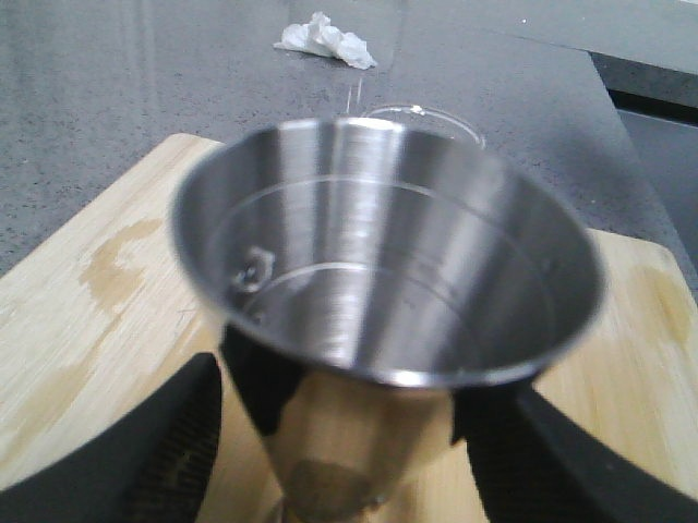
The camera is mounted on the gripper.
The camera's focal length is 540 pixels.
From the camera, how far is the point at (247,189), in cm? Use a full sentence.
The point at (247,189) sits 7.4 centimetres from the camera.

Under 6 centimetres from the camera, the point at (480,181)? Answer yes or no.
no

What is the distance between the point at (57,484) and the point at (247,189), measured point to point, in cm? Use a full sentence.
The Euclidean distance from the point at (57,484) to the point at (247,189) measures 4.3 centimetres.

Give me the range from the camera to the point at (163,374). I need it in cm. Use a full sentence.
The camera sees the point at (163,374) at a depth of 17.4 centimetres.

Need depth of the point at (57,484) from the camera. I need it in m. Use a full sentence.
The estimated depth of the point at (57,484) from the camera is 0.065 metres.

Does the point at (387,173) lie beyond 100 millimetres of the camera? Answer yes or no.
no

